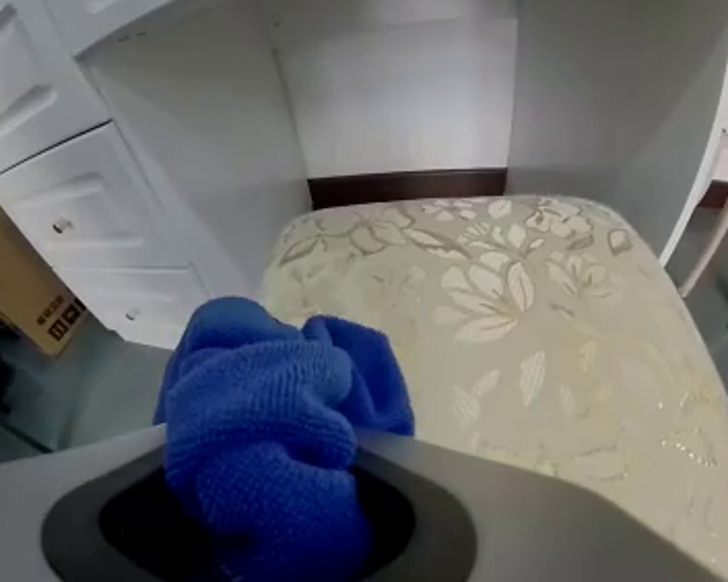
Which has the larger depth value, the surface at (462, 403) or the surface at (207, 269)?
The surface at (207, 269)

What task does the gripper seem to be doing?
It seems to be wiping down a chair seat with a cloth.

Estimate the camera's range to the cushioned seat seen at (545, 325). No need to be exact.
Roughly 14cm

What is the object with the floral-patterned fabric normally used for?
It is normally used for sitting on.

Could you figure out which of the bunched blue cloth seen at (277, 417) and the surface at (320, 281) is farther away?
The surface at (320, 281)

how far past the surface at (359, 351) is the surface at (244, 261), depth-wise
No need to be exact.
Roughly 43cm

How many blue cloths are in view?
One

